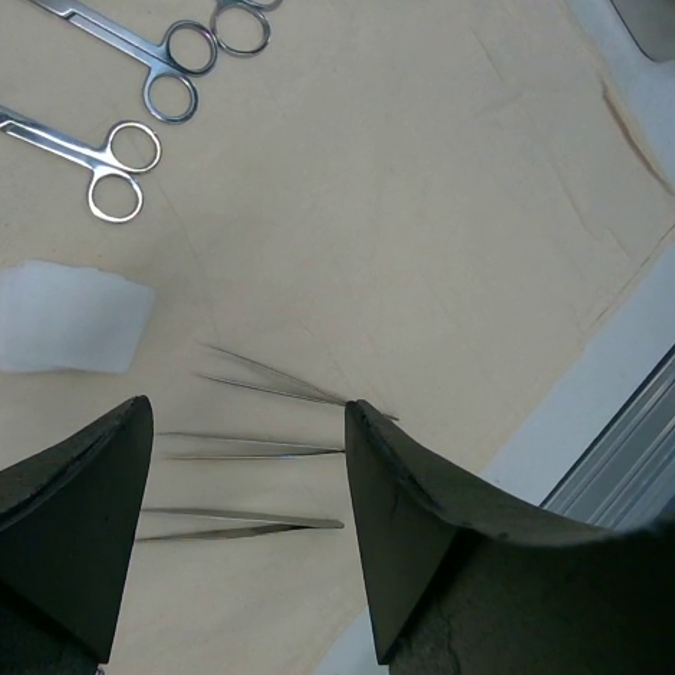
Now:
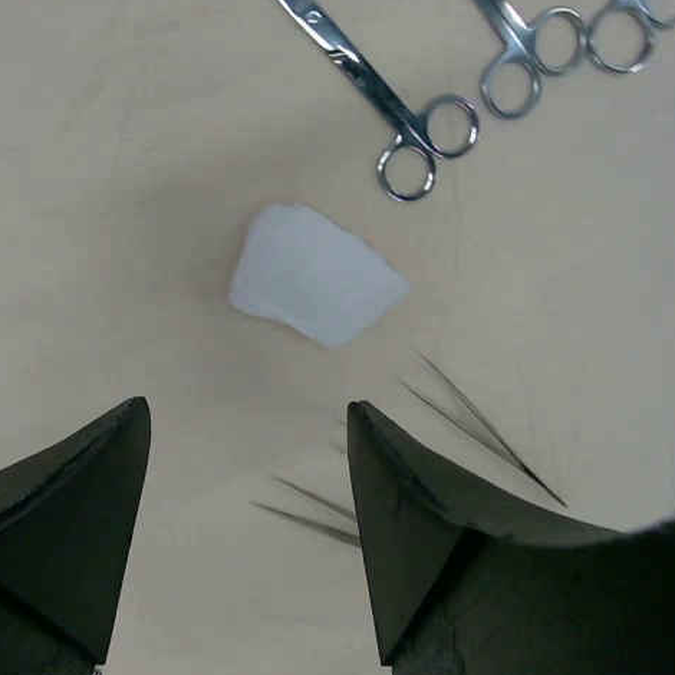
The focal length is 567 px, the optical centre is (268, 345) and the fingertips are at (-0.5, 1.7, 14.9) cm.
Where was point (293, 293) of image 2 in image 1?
[59, 338]
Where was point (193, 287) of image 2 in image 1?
out of view
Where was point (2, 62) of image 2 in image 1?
out of view
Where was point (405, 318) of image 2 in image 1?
[175, 318]
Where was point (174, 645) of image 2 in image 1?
out of view
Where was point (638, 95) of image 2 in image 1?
[278, 66]
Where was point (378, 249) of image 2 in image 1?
[116, 271]
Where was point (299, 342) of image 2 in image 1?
[88, 378]
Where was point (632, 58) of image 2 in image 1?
[259, 39]
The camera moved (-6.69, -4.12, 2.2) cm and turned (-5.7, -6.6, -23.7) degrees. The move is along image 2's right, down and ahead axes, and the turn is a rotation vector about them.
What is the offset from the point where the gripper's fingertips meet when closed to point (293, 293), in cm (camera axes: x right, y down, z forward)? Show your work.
Same point in image 1: (59, 338)
Lens distortion: small
Without the rotation = (59, 338) rotated by (5.7, 6.6, 23.7) degrees = (158, 215)
Shift in x = 158 - 293 = -135 px
Pixels from centre = 158 - 268 = -110 px
Depth = (focal length × move right - pixels from centre × move ahead) / shift = (567 × (-6.69) - (-110) × 2.2) / (-135) = (-3793.23 - (-242)) / (-135) = -3551.23 / (-135) = 26.3 cm
Right of the camera = (x - centre x) × depth / focal length = (293 - 268) × 26.3 / 567 = 1.2 cm
Down from the camera = (y - centre y) × depth / focal length = (293 - 345) × 26.3 / 567 = -2.4 cm
Offset = (right, down, depth) - fingertips = (1.2, -2.4, 26.3) - (-0.5, 1.7, 14.9) = (1.7, -4.1, 11.4) cm
Between the fingers? no
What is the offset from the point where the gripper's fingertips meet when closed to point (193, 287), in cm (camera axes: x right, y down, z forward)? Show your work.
Same point in image 1: out of view, so can't triangulate
Depth ≈ 26.3 cm
Right of the camera = (x - centre x) × depth / focal length = (193 - 268) × 26.3 / 567 = -3.5 cm
Down from the camera = (y - centre y) × depth / focal length = (287 - 345) × 26.3 / 567 = -2.7 cm
Offset = (right, down, depth) - fingertips = (-3.5, -2.7, 26.3) - (-0.5, 1.7, 14.9) = (-3.0, -4.4, 11.4) cm
Between the fingers? no
